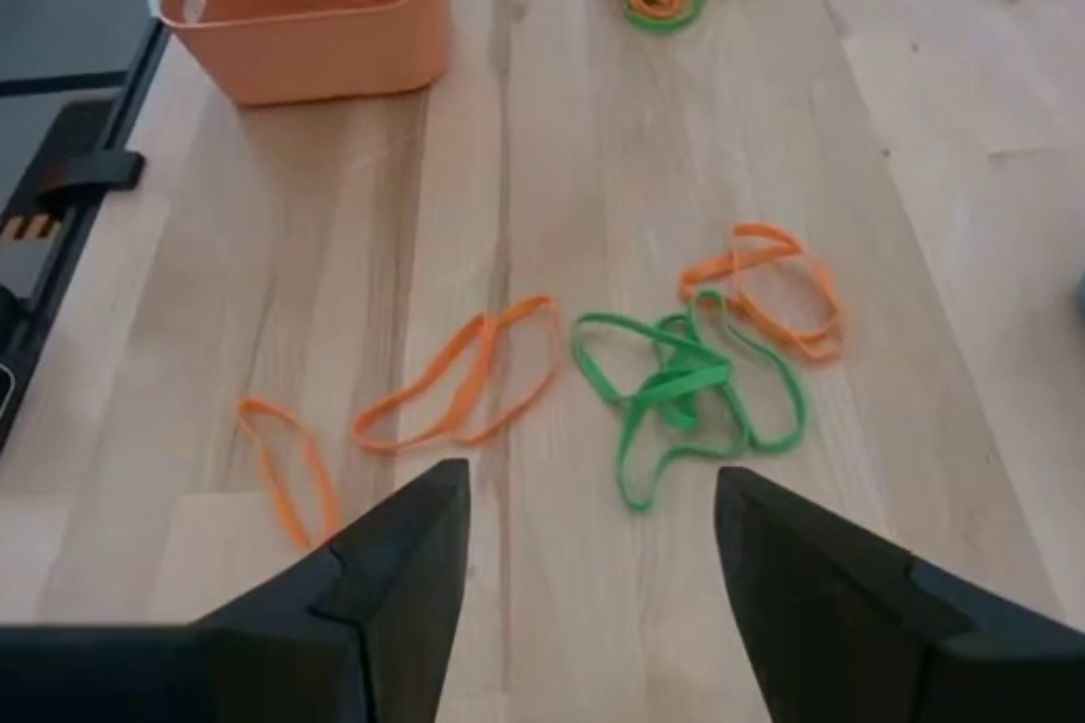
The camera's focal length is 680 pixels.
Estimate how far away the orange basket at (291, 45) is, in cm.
36.4
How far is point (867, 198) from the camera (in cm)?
32.2
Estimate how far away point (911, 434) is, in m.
0.263
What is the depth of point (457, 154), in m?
0.366
